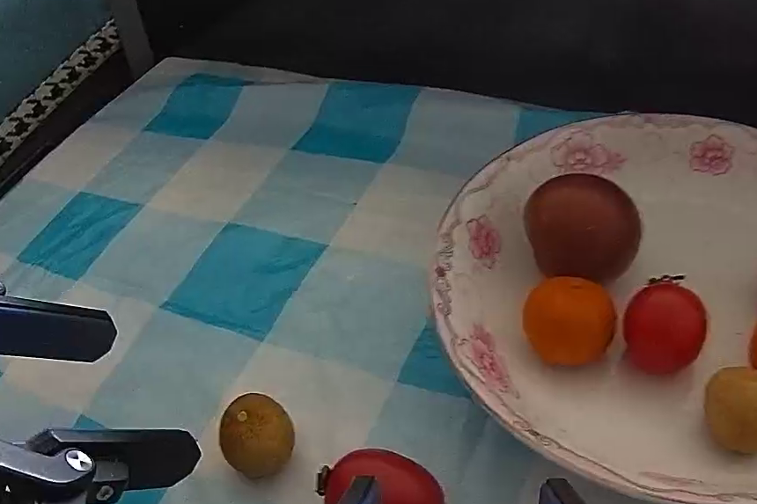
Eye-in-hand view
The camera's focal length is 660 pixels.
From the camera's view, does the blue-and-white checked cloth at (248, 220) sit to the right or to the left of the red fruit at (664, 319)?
left
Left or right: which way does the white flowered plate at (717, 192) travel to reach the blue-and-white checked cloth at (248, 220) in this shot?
left
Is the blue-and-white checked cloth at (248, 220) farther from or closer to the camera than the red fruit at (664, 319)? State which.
farther
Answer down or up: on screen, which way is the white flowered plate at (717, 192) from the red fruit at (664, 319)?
up
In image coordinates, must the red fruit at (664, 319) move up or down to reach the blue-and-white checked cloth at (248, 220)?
up
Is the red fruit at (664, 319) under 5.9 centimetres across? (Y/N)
Y
